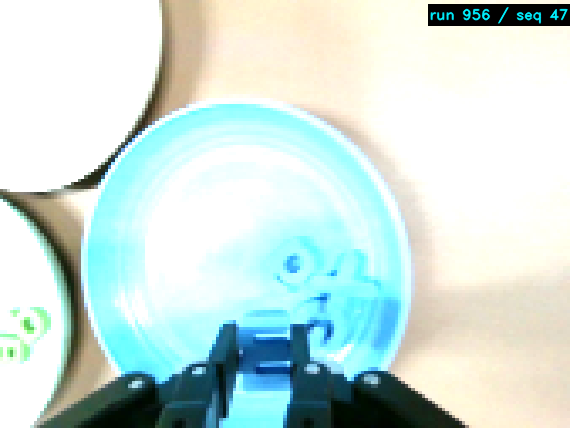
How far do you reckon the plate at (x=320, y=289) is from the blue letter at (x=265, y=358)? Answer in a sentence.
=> Measured in 3D, the distance from the plate at (x=320, y=289) to the blue letter at (x=265, y=358) is 2.5 in.
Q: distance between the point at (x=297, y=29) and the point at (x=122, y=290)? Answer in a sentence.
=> Taking depth into account, the point at (x=297, y=29) and the point at (x=122, y=290) are 7.9 in apart.
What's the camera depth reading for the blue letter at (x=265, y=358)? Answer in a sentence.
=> From the lens, the blue letter at (x=265, y=358) is about 5.6 in away.
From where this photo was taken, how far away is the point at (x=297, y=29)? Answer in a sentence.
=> The picture puts the point at (x=297, y=29) at a depth of 8.2 in.
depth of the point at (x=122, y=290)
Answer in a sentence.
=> In camera coordinates, the point at (x=122, y=290) has a depth of 8.9 in.
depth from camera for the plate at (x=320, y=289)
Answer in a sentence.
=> From the look of it, the plate at (x=320, y=289) is 7.8 in from the camera.
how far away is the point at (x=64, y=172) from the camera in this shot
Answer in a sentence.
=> The point at (x=64, y=172) appears at a camera distance of 9.1 in.
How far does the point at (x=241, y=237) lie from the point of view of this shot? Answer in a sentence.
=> The estimated depth of the point at (x=241, y=237) from the camera is 8.5 in.
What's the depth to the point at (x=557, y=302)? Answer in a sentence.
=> The distance between the camera and the point at (x=557, y=302) comes out to 7.2 in.
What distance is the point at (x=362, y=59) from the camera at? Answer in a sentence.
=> The range from the camera to the point at (x=362, y=59) is 7.9 in.
